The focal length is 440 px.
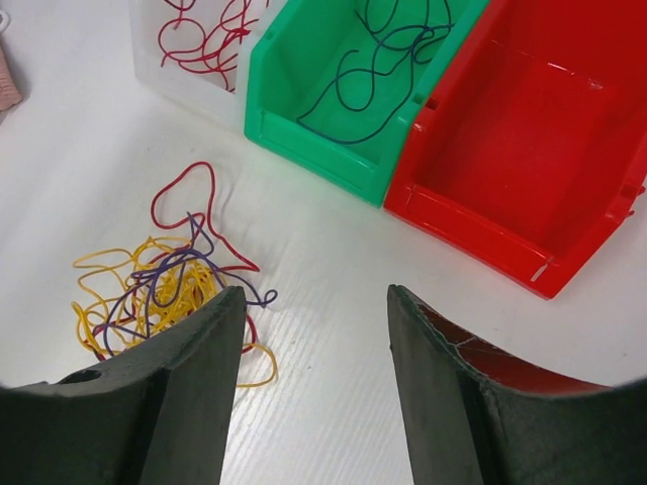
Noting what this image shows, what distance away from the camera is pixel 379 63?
1.172 feet

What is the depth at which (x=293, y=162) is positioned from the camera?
0.324 m

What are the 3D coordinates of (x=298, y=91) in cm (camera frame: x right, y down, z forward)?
(-2.0, -12.0, 34.6)

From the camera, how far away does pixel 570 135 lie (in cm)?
31.6

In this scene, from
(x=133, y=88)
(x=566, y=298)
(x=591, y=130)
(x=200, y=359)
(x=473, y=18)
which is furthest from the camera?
(x=133, y=88)

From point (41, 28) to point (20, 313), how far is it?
0.980 feet

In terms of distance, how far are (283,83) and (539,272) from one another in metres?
0.217

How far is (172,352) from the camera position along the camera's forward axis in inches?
3.44

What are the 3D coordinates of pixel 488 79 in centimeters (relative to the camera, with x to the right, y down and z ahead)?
(12.6, -12.4, 33.3)

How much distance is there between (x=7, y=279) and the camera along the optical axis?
37.7 cm

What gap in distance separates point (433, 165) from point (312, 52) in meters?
0.127

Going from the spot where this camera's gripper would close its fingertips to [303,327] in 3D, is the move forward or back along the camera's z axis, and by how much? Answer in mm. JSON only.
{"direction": "forward", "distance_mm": 167}

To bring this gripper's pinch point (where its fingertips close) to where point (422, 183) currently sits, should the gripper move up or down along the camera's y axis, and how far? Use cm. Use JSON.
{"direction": "up", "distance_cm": 5.9}

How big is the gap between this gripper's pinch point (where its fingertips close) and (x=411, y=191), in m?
0.152

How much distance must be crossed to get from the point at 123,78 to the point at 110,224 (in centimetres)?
14.6

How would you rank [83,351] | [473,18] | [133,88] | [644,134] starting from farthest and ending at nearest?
1. [133,88]
2. [83,351]
3. [473,18]
4. [644,134]

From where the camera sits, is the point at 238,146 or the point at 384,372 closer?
the point at 384,372

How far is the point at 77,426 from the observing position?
0.049 meters

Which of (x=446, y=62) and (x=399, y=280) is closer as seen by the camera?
(x=446, y=62)

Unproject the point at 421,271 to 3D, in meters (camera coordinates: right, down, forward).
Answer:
(0.069, 0.020, 0.312)

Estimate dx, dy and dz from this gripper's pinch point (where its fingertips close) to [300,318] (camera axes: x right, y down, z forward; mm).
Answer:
(-13, 38, 169)

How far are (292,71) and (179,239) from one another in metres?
0.160

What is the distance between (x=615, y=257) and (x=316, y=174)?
0.685ft

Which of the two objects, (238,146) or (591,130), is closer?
(591,130)

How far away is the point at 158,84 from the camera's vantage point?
0.361m

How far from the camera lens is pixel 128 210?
371 mm

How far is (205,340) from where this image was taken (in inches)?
3.84
